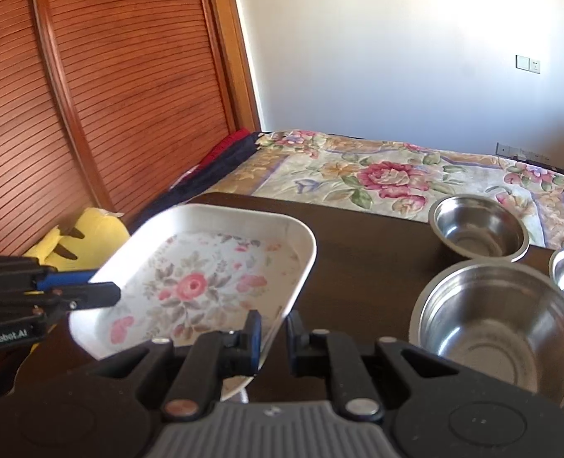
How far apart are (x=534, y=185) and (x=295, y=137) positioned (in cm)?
108.1

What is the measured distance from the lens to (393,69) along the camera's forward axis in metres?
1.670

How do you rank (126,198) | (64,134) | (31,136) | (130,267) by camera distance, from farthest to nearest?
(126,198), (64,134), (31,136), (130,267)

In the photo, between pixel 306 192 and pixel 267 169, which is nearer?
pixel 306 192

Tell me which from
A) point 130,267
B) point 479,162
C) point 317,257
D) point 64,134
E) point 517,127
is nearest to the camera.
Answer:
point 130,267

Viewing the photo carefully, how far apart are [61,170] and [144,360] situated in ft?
3.003

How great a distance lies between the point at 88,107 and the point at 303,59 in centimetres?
162.1

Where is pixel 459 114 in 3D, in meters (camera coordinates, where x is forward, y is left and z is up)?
(1.617, -1.131, 0.747)

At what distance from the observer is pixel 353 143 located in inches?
52.95

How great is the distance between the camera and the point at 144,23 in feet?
2.617

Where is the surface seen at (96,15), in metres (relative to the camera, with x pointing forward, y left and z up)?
(0.632, 0.558, 0.666)

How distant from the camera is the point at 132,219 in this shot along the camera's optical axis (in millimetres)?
950

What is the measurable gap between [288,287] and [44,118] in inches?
35.17

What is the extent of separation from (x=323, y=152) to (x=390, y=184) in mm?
381

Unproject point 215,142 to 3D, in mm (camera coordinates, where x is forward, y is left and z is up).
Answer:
(1257, 285, 372)

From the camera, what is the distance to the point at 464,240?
0.340 meters

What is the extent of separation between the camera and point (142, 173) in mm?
962

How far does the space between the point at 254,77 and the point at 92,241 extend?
195.4 cm

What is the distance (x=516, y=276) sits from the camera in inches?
8.47

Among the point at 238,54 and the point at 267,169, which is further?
the point at 238,54

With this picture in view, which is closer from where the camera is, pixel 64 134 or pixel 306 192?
pixel 64 134

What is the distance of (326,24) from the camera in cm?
168.5

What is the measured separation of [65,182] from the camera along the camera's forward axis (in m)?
0.737
